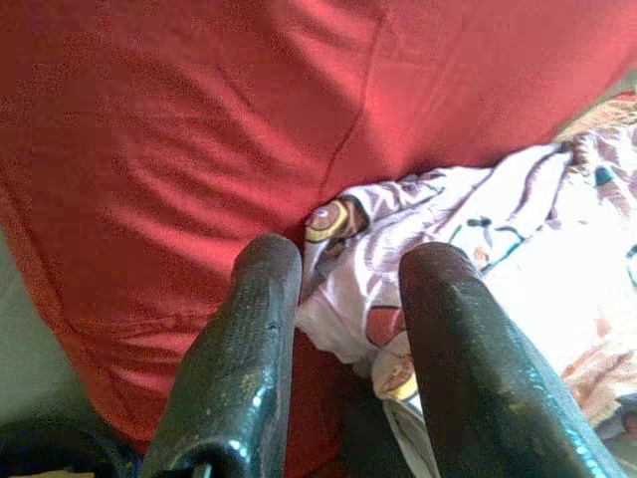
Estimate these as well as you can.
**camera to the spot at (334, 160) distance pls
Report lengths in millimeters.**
395

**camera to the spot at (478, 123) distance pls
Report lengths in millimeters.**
518

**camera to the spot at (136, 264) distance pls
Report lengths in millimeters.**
334

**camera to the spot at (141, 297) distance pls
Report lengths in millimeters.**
367

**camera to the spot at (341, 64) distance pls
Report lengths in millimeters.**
292

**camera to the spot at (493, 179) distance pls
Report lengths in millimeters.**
555

